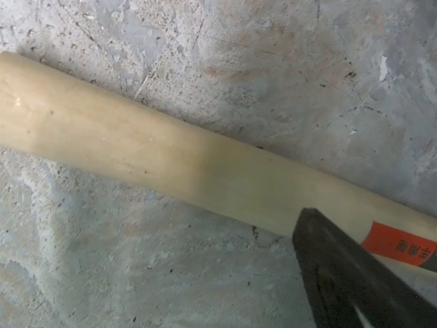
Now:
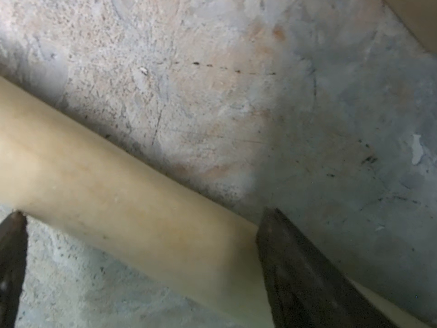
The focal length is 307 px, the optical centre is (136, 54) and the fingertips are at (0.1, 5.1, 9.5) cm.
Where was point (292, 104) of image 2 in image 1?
[301, 24]
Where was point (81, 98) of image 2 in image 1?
[141, 2]
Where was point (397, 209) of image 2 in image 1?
[366, 117]
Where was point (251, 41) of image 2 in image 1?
out of view
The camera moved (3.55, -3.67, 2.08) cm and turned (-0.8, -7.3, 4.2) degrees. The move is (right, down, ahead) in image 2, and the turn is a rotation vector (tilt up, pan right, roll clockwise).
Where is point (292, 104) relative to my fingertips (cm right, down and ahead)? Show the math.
In image 1: (301, 24)
Lens distortion: small
Corrected for the turn = (301, 24) rotated by (0.8, 7.3, -4.2) degrees = (353, 2)
Parallax in y = 2 − 104 = -102 px
Pixels from centre = 2 − 54 = -52 px
Depth = (focal length × move down − pixels from centre × move ahead) / parallax = (307 × (-3.67) − (-52) × 2.08) / (-102) = (-1126.69 − (-108.16)) / (-102) = -1018.53 / (-102) = 10.0 cm
Right of the camera = (x − centre x) × depth / focal length = (292 − 136) × 10.0 / 307 = 5.1 cm
Down from the camera = (y − centre y) × depth / focal length = (104 − 54) × 10.0 / 307 = 1.6 cm
Offset = (right, down, depth) − fingertips = (5.1, 1.6, 10.0) − (0.1, 5.1, 9.5) = (5.0, -3.5, 0.5) cm
Is that point where the fingertips would close? no
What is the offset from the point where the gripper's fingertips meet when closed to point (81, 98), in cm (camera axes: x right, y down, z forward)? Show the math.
In image 1: (141, 2)
Lens distortion: small
Corrected for the turn = (141, 2) rotated by (0.8, 7.3, -4.2) degrees = (176, -5)
Parallax in y = -5 − 98 = -103 px
Pixels from centre = -5 − 54 = -59 px
Depth = (focal length × move down − pixels from centre × move ahead) / parallax = (307 × (-3.67) − (-59) × 2.08) / (-103) = (-1126.69 − (-122.72)) / (-103) = -1003.97 / (-103) = 9.7 cm
Right of the camera = (x − centre x) × depth / focal length = (81 − 136) × 9.7 / 307 = -1.7 cm
Down from the camera = (y − centre y) × depth / focal length = (98 − 54) × 9.7 / 307 = 1.4 cm
Offset = (right, down, depth) − fingertips = (-1.7, 1.4, 9.7) − (0.1, 5.1, 9.5) = (-1.8, -3.7, 0.2) cm
Is that point where the fingertips would close? no
